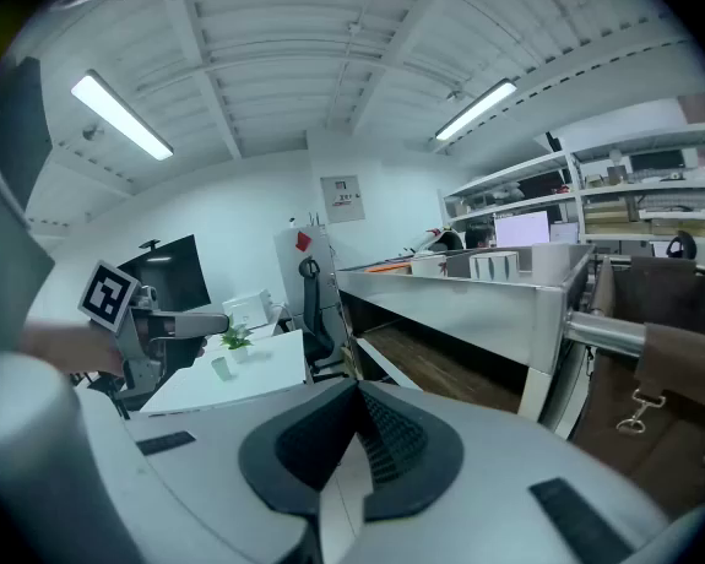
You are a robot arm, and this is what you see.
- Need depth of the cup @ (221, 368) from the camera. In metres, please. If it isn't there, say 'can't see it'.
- approx. 0.65 metres
